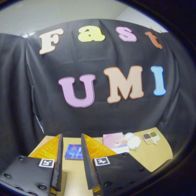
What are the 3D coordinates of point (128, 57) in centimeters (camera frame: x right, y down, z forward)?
(31.8, -41.6, 72.7)

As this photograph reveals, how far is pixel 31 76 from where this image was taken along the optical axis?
0.751 meters

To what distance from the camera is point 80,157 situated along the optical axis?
503mm

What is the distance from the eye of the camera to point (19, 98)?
63.4 centimetres

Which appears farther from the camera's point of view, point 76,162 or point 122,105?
point 122,105

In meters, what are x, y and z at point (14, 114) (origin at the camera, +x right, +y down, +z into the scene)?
(-0.754, 0.170, 0.547)

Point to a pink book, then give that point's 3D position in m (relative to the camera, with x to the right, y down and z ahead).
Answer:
[114,141], at (0.139, 0.345, 0.561)

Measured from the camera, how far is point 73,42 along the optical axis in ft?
2.239

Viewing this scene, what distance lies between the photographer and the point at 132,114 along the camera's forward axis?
0.856 meters

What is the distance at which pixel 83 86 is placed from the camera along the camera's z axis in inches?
31.56

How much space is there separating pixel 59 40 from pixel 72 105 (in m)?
0.800

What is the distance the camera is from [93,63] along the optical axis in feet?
2.437

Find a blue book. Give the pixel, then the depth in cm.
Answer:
(74, 152), 55.0 cm

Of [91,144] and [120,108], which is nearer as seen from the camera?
[91,144]

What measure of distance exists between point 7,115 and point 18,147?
0.408 meters

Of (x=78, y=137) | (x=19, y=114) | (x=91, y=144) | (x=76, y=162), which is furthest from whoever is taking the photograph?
(x=78, y=137)

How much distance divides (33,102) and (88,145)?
38.92 inches

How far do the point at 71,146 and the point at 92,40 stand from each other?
1.103 meters

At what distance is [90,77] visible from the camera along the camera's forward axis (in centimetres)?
77.1

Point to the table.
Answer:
(148,158)
